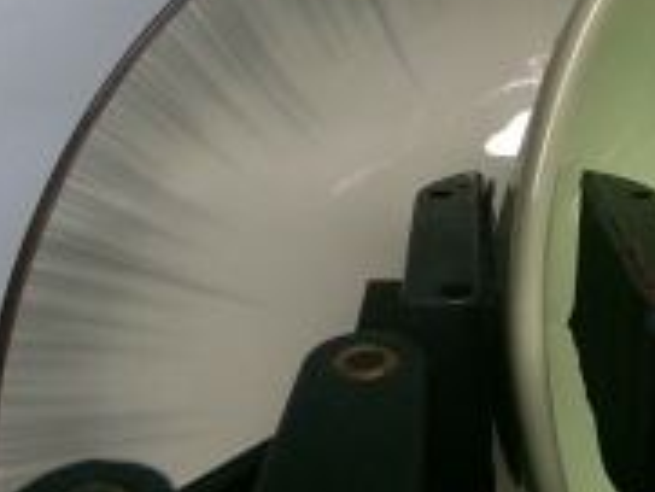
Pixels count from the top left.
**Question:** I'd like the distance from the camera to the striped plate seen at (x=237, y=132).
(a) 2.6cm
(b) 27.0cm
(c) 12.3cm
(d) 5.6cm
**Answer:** c

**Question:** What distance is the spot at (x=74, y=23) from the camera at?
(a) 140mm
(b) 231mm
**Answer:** a

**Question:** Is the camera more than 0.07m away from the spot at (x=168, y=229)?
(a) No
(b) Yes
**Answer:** b

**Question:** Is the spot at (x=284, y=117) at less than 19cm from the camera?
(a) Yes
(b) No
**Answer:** a

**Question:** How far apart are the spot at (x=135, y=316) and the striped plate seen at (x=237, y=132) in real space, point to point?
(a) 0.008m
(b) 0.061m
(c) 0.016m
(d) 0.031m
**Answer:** d

